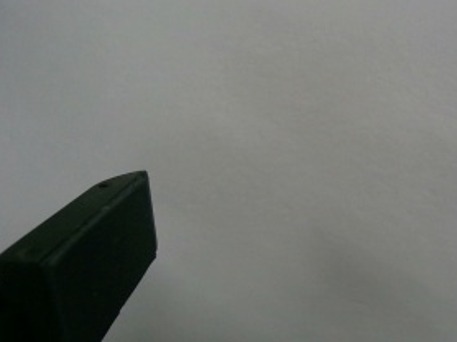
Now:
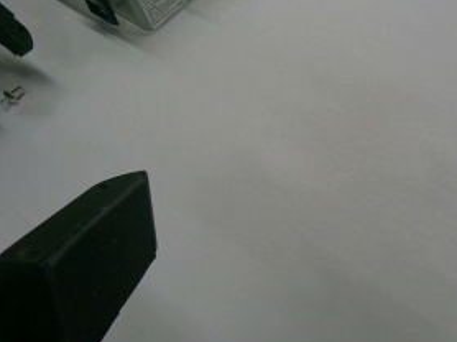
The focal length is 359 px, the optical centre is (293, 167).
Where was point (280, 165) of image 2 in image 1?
[223, 104]
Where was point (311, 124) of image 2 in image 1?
[258, 58]
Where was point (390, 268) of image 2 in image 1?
[342, 211]
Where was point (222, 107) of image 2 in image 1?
[154, 38]
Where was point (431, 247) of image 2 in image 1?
[384, 188]
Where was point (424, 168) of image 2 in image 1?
[379, 107]
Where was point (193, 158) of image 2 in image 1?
[121, 97]
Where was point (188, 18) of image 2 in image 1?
out of view
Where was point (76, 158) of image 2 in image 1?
out of view
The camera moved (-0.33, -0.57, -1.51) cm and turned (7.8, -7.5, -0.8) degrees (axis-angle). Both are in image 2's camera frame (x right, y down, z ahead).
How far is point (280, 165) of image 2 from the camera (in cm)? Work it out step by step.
In image 1: (223, 104)
Lens distortion: small
Corrected for the turn = (223, 104) rotated by (-7.8, 7.5, 0.8) degrees = (272, 154)
Disparity in y = 154 - 165 = -11 px
Pixels from centre = 154 - 167 = -13 px
Depth = (focal length · move down - pixels from centre · move ahead) / disparity = (359 · (-0.57) - (-13) · (-1.51)) / (-11) = (-204.63 - 19.63) / (-11) = -224.26 / (-11) = 20.4 cm
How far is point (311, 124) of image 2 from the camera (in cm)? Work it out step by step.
In image 1: (258, 58)
Lens distortion: small
Corrected for the turn = (258, 58) rotated by (-7.8, 7.5, 0.8) degrees = (307, 110)
Disparity in y = 110 - 124 = -14 px
Pixels from centre = 110 - 167 = -57 px
Depth = (focal length · move down - pixels from centre · move ahead) / disparity = (359 · (-0.57) - (-57) · (-1.51)) / (-14) = (-204.63 - 86.07) / (-14) = -290.7 / (-14) = 20.8 cm
